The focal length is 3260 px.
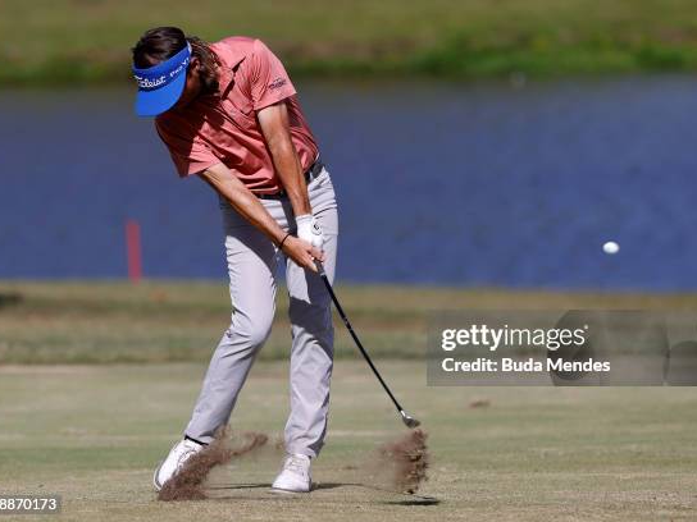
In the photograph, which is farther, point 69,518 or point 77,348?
point 77,348

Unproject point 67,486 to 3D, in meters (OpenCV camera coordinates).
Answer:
(-1.21, 0.98, 14.09)

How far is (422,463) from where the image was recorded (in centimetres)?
1286

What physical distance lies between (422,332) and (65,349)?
14.7 ft

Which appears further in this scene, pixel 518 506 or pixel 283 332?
pixel 283 332

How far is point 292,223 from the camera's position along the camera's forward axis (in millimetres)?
13235

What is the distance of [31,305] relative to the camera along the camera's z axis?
37.2m

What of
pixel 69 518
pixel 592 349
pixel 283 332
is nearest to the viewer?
pixel 69 518

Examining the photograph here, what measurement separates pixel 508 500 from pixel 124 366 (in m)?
14.4

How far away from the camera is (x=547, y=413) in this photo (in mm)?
19841

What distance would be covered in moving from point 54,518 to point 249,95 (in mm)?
2181

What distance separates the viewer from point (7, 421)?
2019cm

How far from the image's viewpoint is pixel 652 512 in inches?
463

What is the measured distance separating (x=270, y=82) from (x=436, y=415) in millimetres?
7618

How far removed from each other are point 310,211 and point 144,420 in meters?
7.53

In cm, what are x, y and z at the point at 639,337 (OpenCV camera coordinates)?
(262, 68, 2928)

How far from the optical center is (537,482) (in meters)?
14.0

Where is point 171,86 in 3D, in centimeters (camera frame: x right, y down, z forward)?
(-67, -66, 1238)

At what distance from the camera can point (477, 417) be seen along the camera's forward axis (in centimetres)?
1980

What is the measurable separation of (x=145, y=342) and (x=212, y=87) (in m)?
17.8

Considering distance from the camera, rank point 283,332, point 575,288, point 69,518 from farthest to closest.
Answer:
point 575,288
point 283,332
point 69,518

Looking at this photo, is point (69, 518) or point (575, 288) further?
point (575, 288)

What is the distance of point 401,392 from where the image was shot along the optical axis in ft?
72.8
